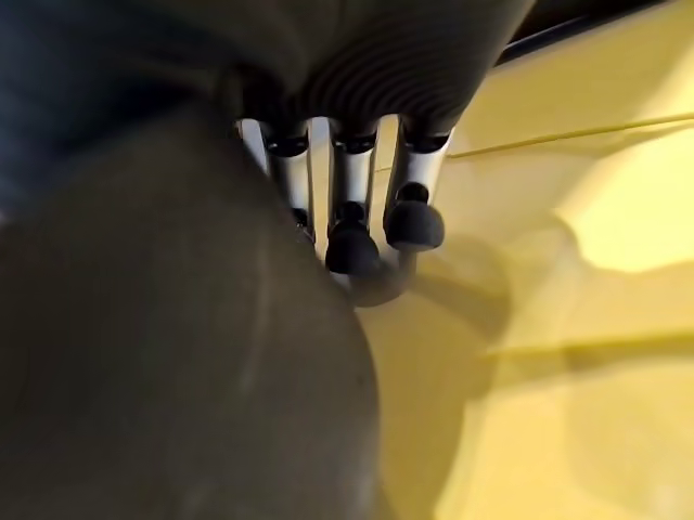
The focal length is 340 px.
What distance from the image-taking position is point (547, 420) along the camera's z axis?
0.417ft

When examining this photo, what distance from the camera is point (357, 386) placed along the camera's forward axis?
0.211ft

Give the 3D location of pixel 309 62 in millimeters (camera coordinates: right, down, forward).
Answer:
(-4, -38, 61)

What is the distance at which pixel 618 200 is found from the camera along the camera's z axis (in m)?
0.15

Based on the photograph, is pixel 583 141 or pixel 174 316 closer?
pixel 174 316

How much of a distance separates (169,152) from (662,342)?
165mm

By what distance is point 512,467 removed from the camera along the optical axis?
15.6 centimetres

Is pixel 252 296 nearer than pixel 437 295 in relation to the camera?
Yes

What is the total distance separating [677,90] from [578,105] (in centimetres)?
4.2

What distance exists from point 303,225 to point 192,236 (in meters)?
0.06

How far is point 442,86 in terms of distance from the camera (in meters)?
0.07

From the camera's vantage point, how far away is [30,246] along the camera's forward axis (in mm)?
45

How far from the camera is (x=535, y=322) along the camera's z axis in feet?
0.48

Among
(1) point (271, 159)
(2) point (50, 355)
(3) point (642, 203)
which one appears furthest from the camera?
(3) point (642, 203)

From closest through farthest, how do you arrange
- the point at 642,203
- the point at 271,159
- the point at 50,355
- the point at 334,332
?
the point at 50,355 < the point at 334,332 < the point at 271,159 < the point at 642,203

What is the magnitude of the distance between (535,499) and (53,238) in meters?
0.15

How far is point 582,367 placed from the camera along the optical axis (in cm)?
13.0

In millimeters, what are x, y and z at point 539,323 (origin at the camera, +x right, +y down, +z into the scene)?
(88, 20, 144)

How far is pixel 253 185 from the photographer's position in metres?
0.06

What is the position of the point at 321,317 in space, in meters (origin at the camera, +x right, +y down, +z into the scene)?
(-0.002, 0.008, 0.065)

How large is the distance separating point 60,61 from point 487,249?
17.0 cm

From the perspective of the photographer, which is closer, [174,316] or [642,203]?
[174,316]

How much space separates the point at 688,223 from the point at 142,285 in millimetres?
191
